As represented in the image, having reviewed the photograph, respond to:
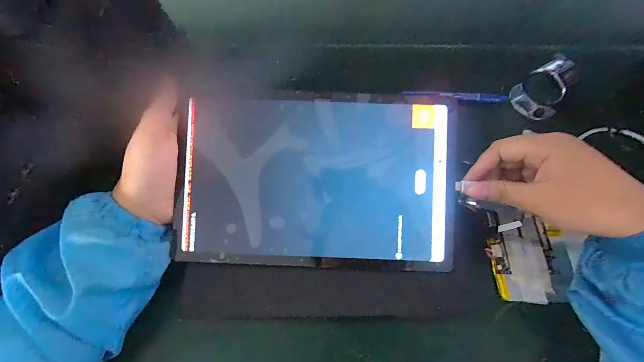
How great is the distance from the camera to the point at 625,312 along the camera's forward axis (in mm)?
191

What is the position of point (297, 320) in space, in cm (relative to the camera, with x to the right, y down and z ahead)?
(-2.2, 12.4, 24.7)

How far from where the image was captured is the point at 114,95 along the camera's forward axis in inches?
11.39

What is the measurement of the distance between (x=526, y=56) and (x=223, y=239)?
0.42 m

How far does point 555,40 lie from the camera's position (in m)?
0.31

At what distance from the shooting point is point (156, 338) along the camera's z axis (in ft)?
0.80

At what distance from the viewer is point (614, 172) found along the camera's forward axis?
0.20 metres

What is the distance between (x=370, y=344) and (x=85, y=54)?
36.9 cm

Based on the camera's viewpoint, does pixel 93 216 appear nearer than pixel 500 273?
Yes

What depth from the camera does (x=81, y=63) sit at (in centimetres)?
25.8

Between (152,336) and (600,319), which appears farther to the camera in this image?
(152,336)

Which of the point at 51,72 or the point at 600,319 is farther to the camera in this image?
the point at 51,72

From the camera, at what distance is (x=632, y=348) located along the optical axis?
19.1 centimetres

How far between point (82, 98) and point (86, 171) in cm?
7.0

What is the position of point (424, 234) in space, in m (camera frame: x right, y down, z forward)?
(0.089, 0.046, 0.241)

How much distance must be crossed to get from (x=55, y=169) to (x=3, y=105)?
0.06 metres

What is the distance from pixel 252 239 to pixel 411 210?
14.0cm

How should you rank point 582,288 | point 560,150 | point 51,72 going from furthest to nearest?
point 51,72, point 582,288, point 560,150

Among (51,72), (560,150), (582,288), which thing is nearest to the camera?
(560,150)

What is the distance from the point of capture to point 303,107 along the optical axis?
0.24 meters

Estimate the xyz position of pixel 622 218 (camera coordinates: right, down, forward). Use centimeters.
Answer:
(21.1, 2.6, 19.6)

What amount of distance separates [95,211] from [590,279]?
38.2 cm

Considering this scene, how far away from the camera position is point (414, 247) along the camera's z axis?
0.790 ft
